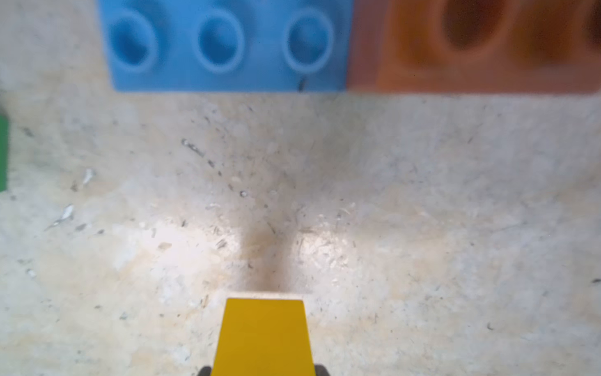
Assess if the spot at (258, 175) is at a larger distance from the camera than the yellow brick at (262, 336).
yes
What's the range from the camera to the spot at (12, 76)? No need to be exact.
0.10 m
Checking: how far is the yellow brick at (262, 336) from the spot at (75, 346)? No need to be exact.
0.14 m
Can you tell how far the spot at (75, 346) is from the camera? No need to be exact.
0.14 m
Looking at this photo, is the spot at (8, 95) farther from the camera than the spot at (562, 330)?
no
